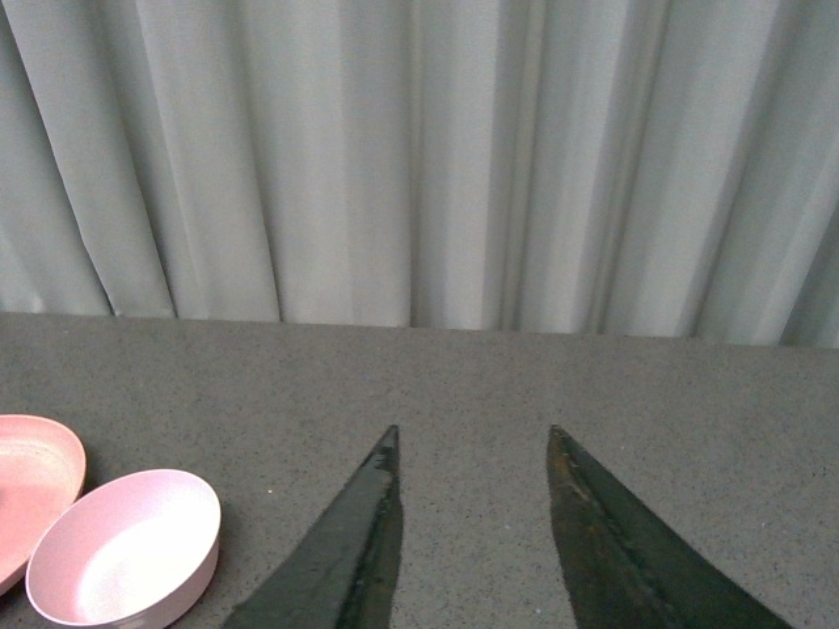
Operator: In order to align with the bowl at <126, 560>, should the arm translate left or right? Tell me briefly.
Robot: With respect to the fingers, the bowl at <126, 560> is located on the left.
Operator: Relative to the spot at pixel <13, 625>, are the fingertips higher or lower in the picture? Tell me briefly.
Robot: The fingertips are higher in the picture.
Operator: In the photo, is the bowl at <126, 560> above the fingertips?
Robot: No.
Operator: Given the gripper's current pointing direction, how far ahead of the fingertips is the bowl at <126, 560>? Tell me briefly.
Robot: The approach depth from the fingertips to the bowl at <126, 560> is about 16.9cm.
